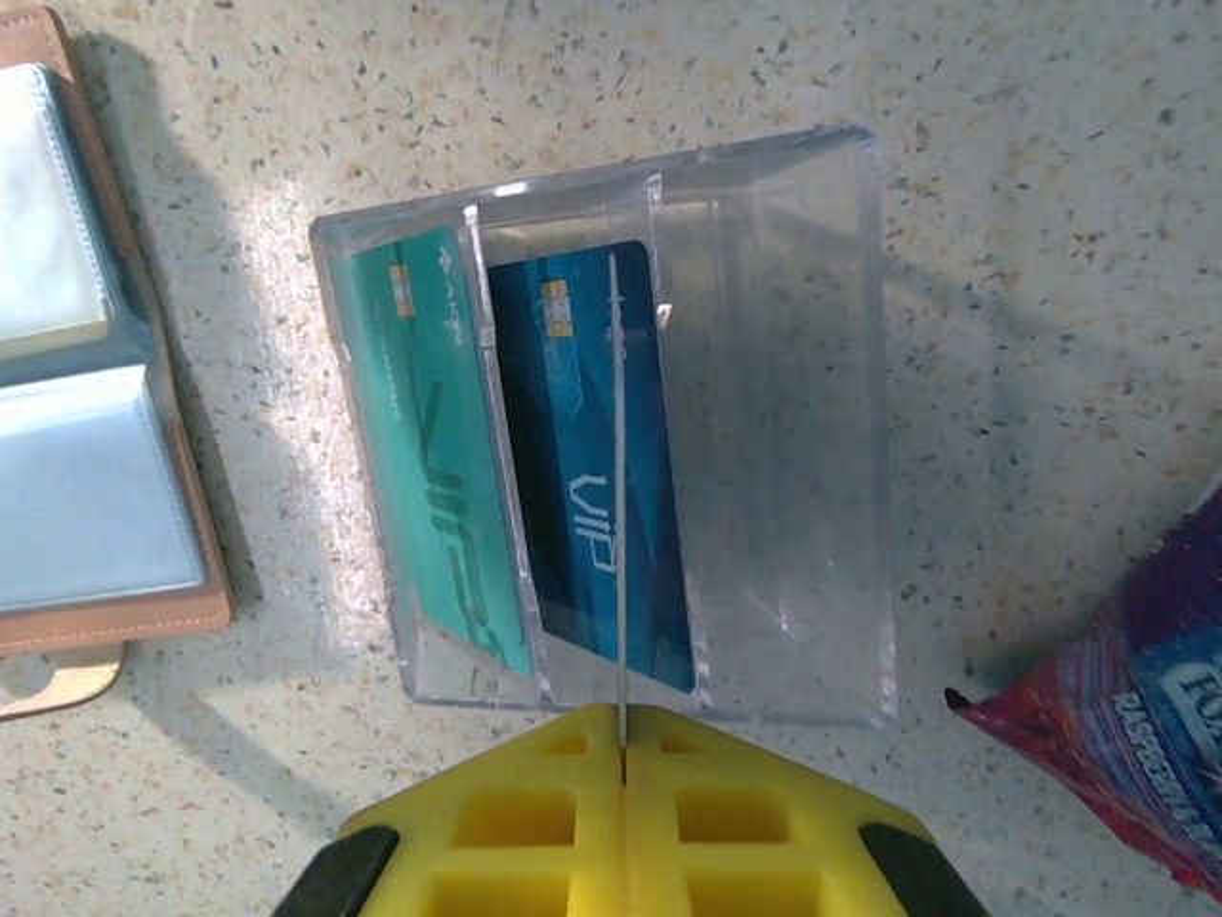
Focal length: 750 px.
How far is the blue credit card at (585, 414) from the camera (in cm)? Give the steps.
Actual size ~ 8.3 cm
Endpoints: (567, 253), (613, 657)
Apparent size = sqrt((613 - 567)**2 + (657 - 253)**2) = 407 px
Distance from the camera = focal length * actual size / apparent size = 750 * 8.3 / 407 = 15.3 cm
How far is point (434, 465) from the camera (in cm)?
16.6
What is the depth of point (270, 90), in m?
0.18
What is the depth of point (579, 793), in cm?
6.9
